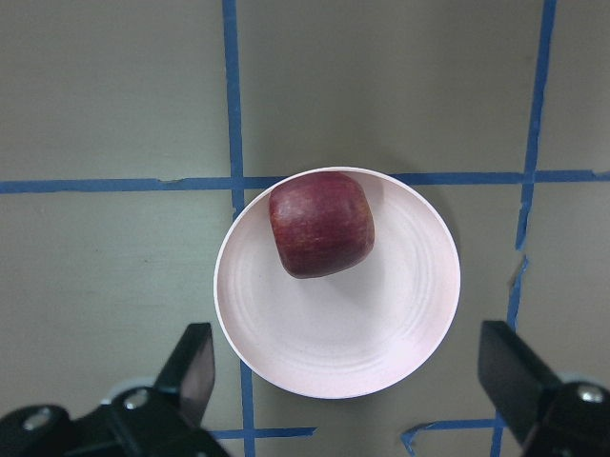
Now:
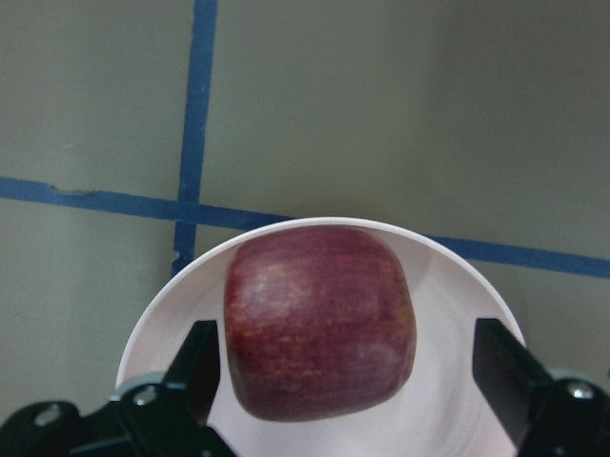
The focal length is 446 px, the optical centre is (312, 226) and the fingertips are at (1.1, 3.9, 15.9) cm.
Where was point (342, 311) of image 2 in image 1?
[329, 206]
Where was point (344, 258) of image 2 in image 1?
[327, 182]
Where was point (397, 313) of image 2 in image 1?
[358, 206]
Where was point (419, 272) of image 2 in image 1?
[378, 195]
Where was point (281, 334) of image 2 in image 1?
[300, 221]
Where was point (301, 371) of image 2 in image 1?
[313, 238]
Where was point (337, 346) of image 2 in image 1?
[329, 223]
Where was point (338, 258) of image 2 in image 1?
[324, 183]
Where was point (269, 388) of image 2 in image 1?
[298, 250]
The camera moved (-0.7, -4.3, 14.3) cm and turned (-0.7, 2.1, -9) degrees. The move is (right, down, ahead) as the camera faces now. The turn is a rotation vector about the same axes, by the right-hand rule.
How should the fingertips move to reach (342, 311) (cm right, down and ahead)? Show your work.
In image 1: (329, 206)
Lens distortion: small
With the camera's turn undone = (329, 206) rotated by (0.7, -2.1, 9) degrees = (316, 202)
Parallax in y = 202 - 311 = -109 px
Pixels from centre = 202 - 226 = -24 px
Depth = (focal length * move down - pixels from centre * move ahead) / parallax = (446 * (-4.3) - (-24) * 14.3) / (-109) = (-1917.8 - (-343.2)) / (-109) = -1574.6 / (-109) = 14.4 cm
Right of the camera = (x - centre x) * depth / focal length = (342 - 312) * 14.4 / 446 = 1.0 cm
Down from the camera = (y - centre y) * depth / focal length = (311 - 226) * 14.4 / 446 = 2.7 cm
From the fingertips = (right, down, depth) - fingertips = (1.0, 2.7, 14.4) - (1.1, 3.9, 15.9) = (-0.1, -1.2, -1.5) cm
Is that point where the fingertips would close? maybe
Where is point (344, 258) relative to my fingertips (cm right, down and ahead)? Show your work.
In image 1: (327, 182)
Lens distortion: small
With the camera's turn undone = (327, 182) rotated by (0.7, -2.1, 9) degrees = (318, 178)
Parallax in y = 178 - 258 = -80 px
Pixels from centre = 178 - 226 = -48 px
Depth = (focal length * move down - pixels from centre * move ahead) / parallax = (446 * (-4.3) - (-48) * 14.3) / (-80) = (-1917.8 - (-686.4)) / (-80) = -1231.4 / (-80) = 15.4 cm
Right of the camera = (x - centre x) * depth / focal length = (344 - 312) * 15.4 / 446 = 1.1 cm
Down from the camera = (y - centre y) * depth / focal length = (258 - 226) * 15.4 / 446 = 1.1 cm
From the fingertips = (right, down, depth) - fingertips = (1.1, 1.1, 15.4) - (1.1, 3.9, 15.9) = (0.0, -2.8, -0.5) cm
Is that point where the fingertips would close? no
